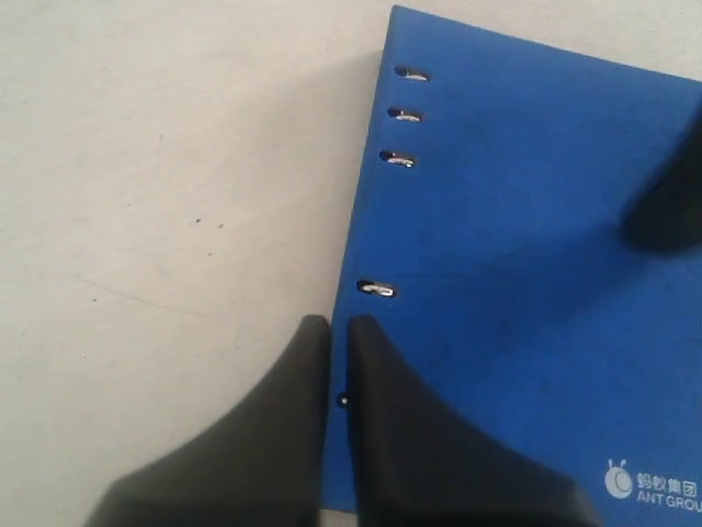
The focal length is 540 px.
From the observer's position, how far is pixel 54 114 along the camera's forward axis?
22.9 centimetres

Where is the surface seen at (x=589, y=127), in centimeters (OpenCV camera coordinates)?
(8.7, -4.0, 19.6)

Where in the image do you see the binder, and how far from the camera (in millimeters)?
[527,220], 179 millimeters

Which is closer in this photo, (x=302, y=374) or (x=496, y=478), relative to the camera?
(x=496, y=478)

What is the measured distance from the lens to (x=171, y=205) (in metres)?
0.216

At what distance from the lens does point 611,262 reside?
17.6 cm

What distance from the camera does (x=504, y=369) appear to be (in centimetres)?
15.8

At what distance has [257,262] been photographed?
208mm

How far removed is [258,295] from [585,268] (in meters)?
0.114

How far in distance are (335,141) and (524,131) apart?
0.078 metres

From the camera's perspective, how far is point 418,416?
78mm

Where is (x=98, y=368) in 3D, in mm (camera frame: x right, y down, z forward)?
(-88, 45, 192)

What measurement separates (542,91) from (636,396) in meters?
0.108

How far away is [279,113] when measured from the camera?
0.764ft

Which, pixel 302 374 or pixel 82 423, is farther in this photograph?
pixel 82 423

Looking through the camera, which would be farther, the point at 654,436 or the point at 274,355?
the point at 274,355

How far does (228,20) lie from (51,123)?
0.089 m

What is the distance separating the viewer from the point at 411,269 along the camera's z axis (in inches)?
6.61
